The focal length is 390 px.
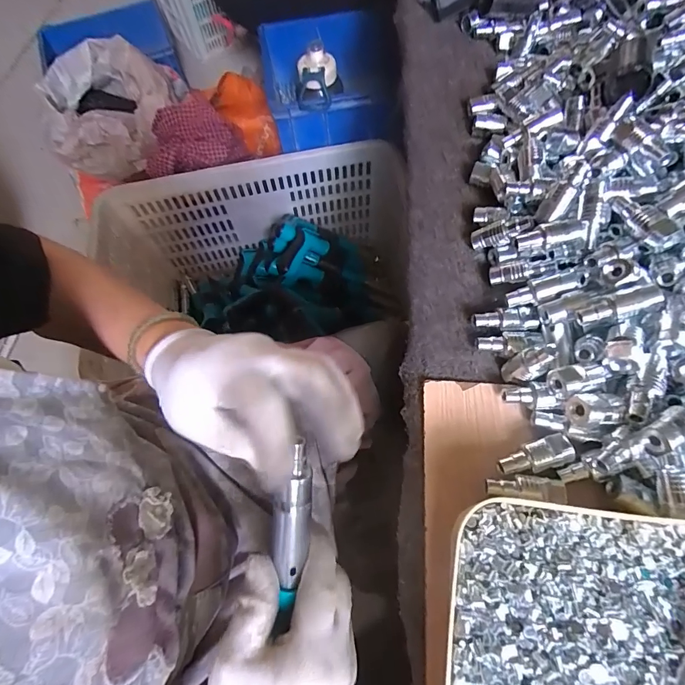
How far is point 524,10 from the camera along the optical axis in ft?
1.585

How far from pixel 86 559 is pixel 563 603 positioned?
264mm

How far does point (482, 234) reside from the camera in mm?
362

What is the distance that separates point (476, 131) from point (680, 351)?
292 mm

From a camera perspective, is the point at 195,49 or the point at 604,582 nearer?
the point at 604,582

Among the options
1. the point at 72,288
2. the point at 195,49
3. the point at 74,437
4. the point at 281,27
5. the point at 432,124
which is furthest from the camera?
the point at 195,49

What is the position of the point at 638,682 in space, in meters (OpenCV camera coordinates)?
(0.153, 0.176, 0.204)

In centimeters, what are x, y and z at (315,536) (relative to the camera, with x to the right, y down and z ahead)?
(-1.8, 13.1, 26.5)

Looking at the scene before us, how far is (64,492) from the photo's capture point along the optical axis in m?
0.222

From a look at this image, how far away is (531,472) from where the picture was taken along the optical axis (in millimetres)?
280

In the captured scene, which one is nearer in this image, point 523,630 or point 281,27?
point 523,630

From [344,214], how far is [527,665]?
87.3cm

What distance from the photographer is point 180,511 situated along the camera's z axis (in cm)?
35.4

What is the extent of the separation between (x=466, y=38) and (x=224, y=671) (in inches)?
26.23

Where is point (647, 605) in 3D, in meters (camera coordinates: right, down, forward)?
(0.175, 0.151, 0.225)

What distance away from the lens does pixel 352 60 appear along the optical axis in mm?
874

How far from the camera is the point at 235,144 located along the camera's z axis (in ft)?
2.806

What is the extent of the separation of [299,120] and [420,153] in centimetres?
42.4

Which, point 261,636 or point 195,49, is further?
point 195,49

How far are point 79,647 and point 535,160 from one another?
0.464 metres

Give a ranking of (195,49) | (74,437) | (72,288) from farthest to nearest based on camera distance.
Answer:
(195,49) → (72,288) → (74,437)

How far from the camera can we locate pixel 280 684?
21.9 centimetres

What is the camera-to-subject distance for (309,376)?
0.719 feet
